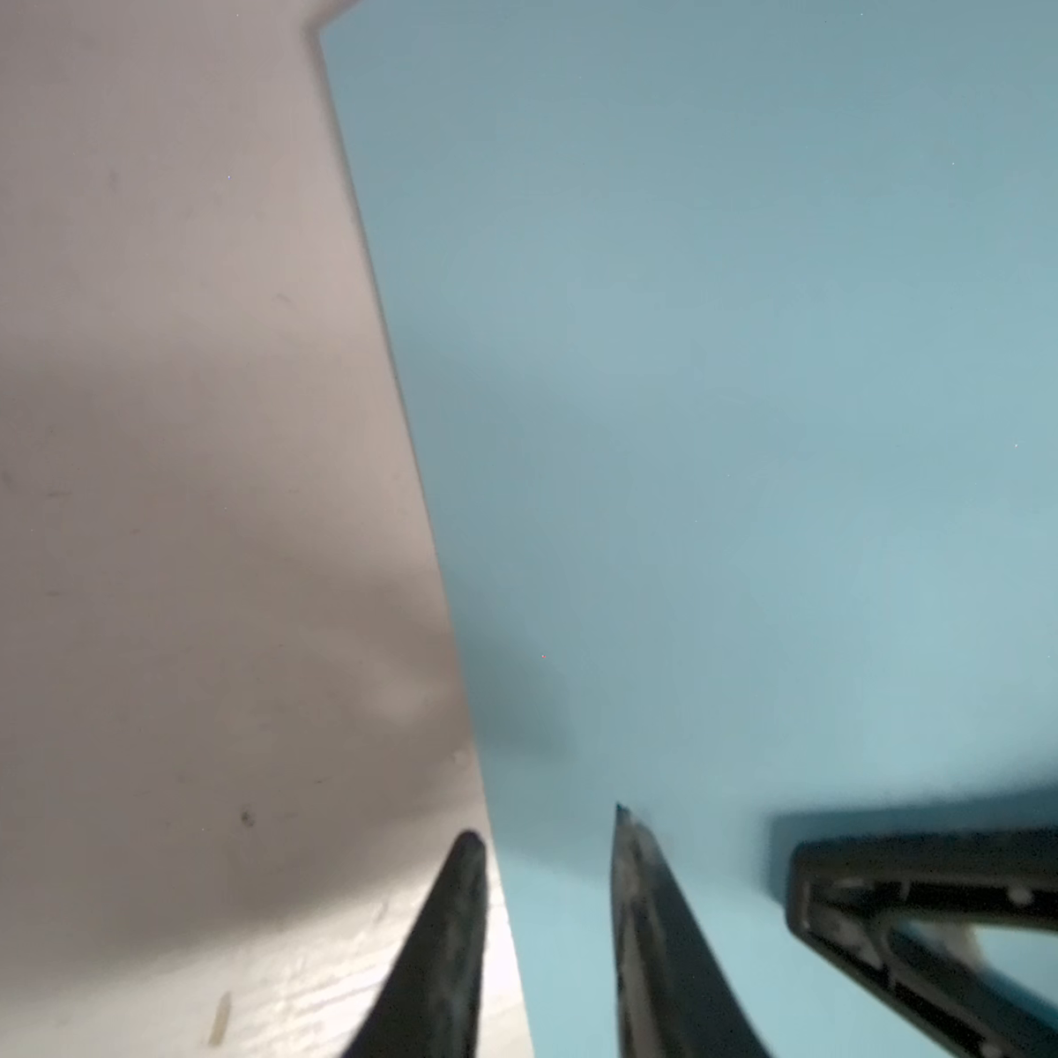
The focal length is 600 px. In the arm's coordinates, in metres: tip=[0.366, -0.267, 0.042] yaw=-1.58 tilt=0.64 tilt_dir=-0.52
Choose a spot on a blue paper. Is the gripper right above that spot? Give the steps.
Blue paper: pixel (850, 412)
Going straight down, the gripper lands at: (515, 808)
Offset right in the picture ≈ 0.038 m
Offset up in the picture ≈ 0.065 m
Picture right, in the arm's axes = (cos(yaw), sin(yaw)) = (cos(-1.58), sin(-1.58)) = (-0.009, -1.000)
Picture up, in the arm's axes = (-sin(yaw), cos(yaw)) = (1.000, -0.009)
Move = offset right × picture right + offset up × picture up = 0.038 × (-0.009, -1.000) + 0.065 × (1.000, -0.009) = (0.065, -0.039) m
New position = tip + move = (0.366, -0.267) + (0.065, -0.039) = (0.431, -0.306) m
Distance to move = √(0.065² + (-0.039)²) = 0.076 m
Lined up (within 0.02 m)? 0.076 ≥ 0.02, so no
